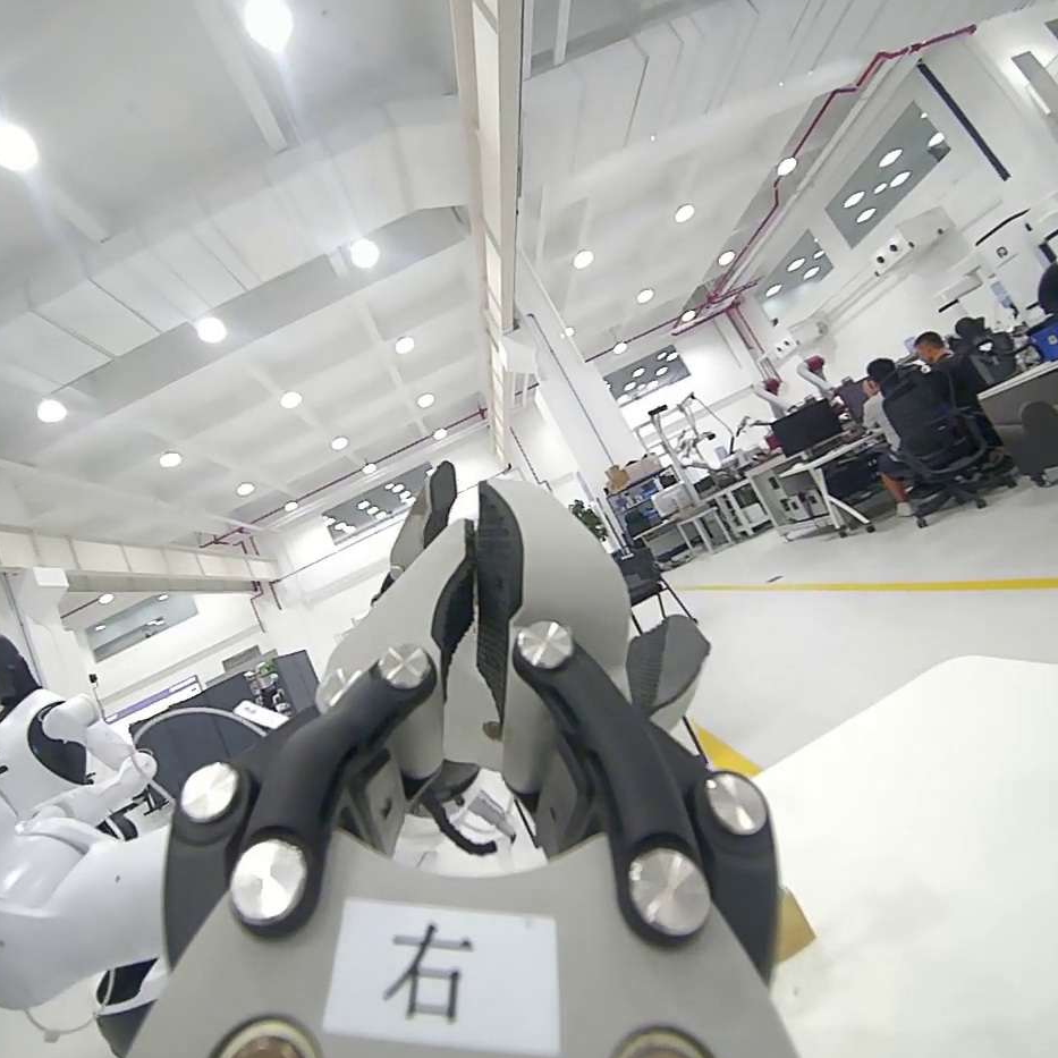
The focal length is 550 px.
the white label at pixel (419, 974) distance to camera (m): 0.053
